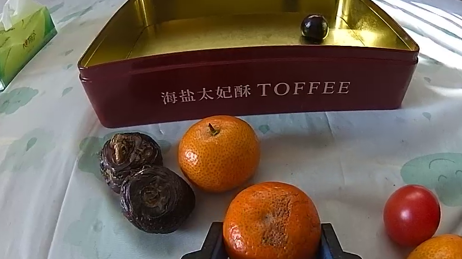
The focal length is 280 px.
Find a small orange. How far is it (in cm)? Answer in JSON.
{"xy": [220, 148], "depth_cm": 12.8}
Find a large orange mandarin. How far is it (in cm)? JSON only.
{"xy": [272, 229], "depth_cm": 10.0}
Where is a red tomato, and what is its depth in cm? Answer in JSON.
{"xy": [413, 213], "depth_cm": 11.4}
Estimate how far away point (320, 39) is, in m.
0.255
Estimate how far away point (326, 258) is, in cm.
9.6
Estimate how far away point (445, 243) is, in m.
0.101
